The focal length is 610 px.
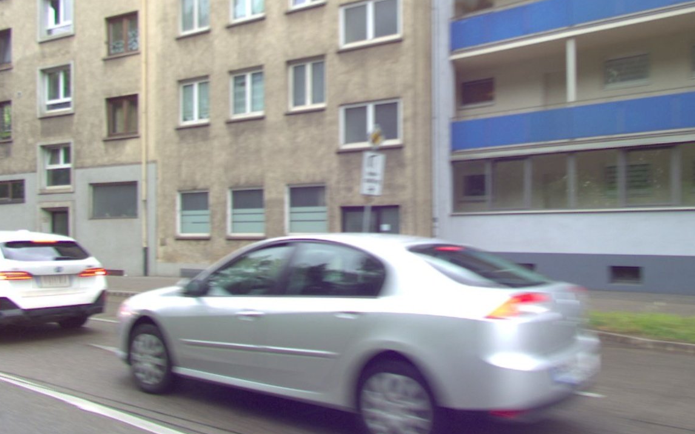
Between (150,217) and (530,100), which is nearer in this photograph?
(530,100)

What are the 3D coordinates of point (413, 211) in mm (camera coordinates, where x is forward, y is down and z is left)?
(15141, -122, -1674)

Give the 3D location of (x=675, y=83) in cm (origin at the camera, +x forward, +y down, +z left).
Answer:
(1381, -304, -767)

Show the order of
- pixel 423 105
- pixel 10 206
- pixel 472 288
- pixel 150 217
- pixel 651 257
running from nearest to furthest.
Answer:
pixel 472 288, pixel 651 257, pixel 423 105, pixel 150 217, pixel 10 206

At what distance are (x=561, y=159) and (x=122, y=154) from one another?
47.1 feet

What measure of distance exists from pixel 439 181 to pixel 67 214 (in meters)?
14.3

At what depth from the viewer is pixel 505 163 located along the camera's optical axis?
1651 cm

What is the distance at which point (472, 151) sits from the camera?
1565cm

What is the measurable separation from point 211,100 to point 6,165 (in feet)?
34.5

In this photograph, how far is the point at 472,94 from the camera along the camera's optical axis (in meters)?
17.4

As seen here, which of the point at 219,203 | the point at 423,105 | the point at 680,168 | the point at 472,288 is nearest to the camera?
the point at 472,288

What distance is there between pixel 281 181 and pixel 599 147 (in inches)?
336

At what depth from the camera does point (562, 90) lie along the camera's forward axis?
619 inches

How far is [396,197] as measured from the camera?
15378mm

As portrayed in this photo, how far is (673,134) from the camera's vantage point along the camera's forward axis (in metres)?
12.7

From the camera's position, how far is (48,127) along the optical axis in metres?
22.9

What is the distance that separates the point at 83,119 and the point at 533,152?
52.2 feet

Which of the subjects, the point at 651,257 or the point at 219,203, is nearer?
the point at 651,257

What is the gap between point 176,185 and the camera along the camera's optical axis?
1970 centimetres

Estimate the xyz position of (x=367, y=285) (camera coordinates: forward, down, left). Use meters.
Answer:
(5.28, 0.58, -0.18)

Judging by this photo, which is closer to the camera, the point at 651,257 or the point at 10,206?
the point at 651,257

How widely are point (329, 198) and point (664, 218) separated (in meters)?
8.25

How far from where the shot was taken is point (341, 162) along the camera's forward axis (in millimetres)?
16277
